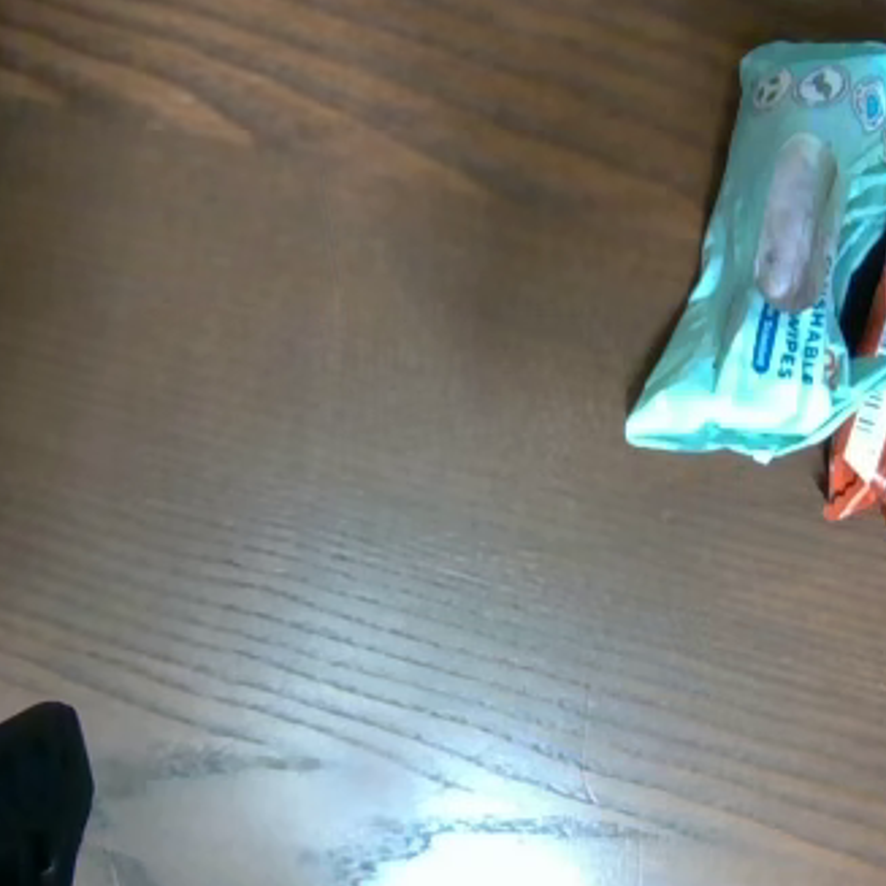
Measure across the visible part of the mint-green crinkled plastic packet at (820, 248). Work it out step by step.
Physical size: about 11.1 cm
Endpoints: (754, 459), (884, 48)
Size in the image = sqrt((884 - 754)^2 + (459 - 48)^2) = 431 px
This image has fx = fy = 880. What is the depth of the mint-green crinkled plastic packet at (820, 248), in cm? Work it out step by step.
Distance from the camera = focal length * physical size / size in the image = 880 * 11.1 / 431 = 22.7 cm
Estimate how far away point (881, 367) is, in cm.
23.3
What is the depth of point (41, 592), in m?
0.274
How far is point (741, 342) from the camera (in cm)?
22.9
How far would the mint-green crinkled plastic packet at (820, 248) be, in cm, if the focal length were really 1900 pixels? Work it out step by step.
Distance from the camera = focal length * physical size / size in the image = 1900 * 11.1 / 431 = 48.9 cm
